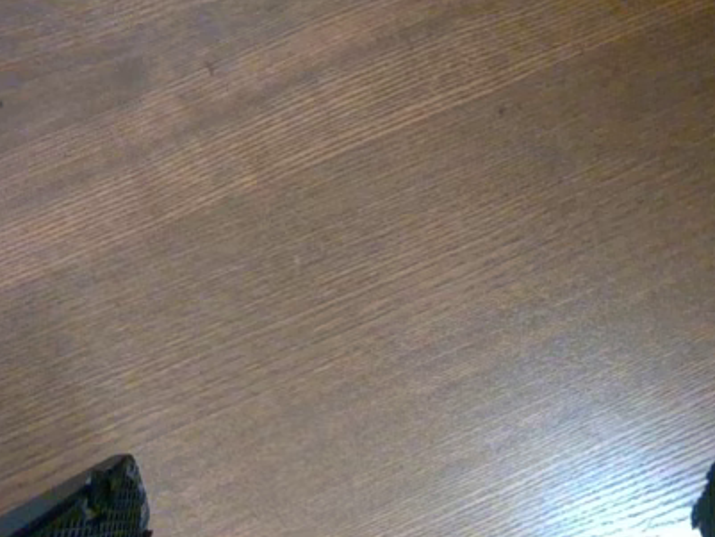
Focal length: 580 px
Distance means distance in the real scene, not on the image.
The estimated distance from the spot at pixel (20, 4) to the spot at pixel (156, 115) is 94 millimetres.
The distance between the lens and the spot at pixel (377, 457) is 316 millimetres.
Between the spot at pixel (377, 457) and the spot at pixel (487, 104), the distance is 208 millimetres.
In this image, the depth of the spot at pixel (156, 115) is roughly 331 millimetres.
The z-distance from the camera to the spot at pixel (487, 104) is 326 millimetres.
